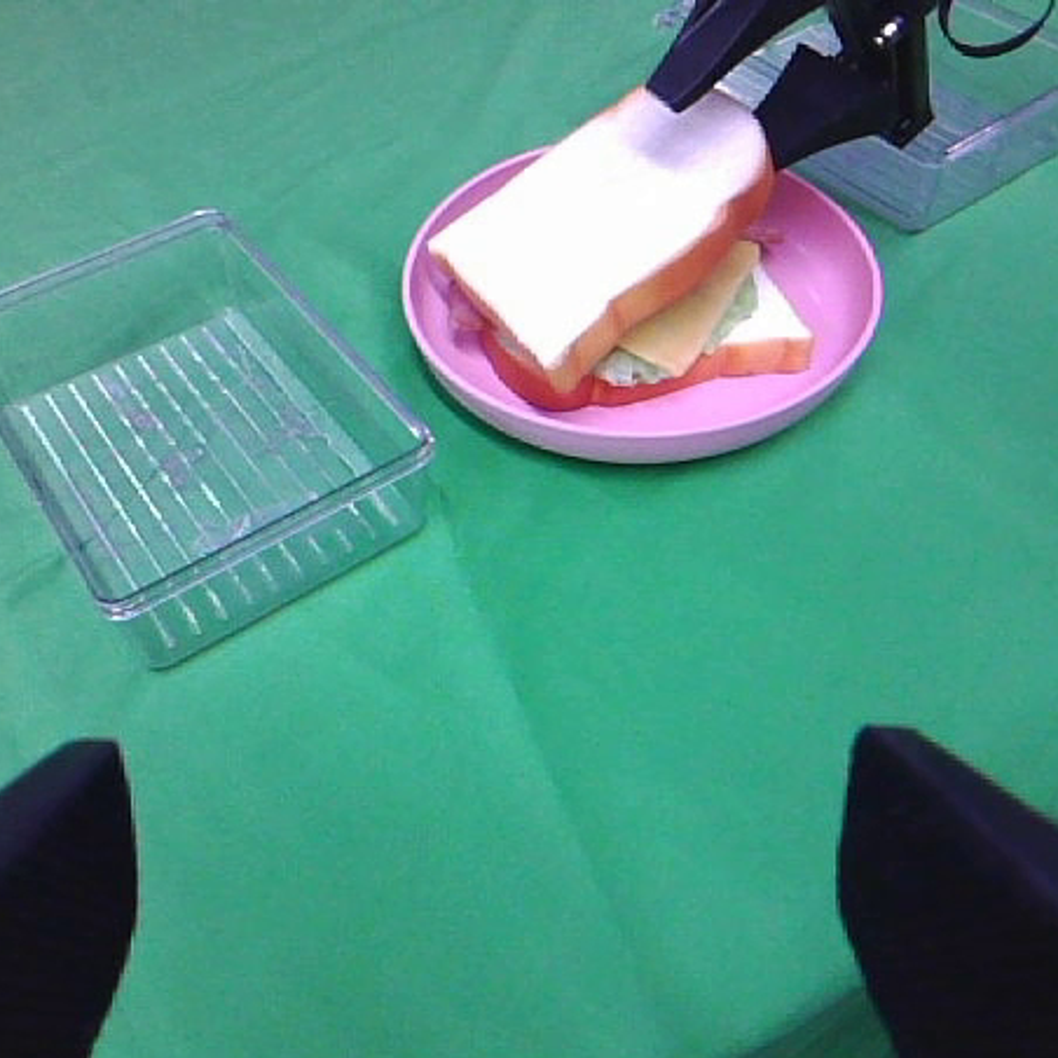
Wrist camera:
Say the depth of the white bread slice @ (614, 223). Give it in cm.

48.8 cm

Determine the length of the white bread slice @ (614, 223). Give it in cm.

13.3 cm

